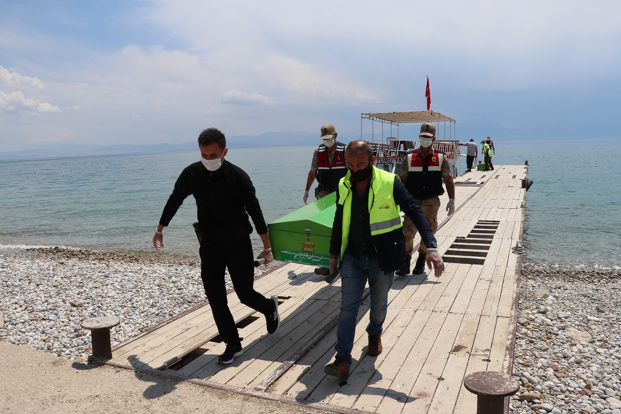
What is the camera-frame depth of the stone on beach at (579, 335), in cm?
592.2
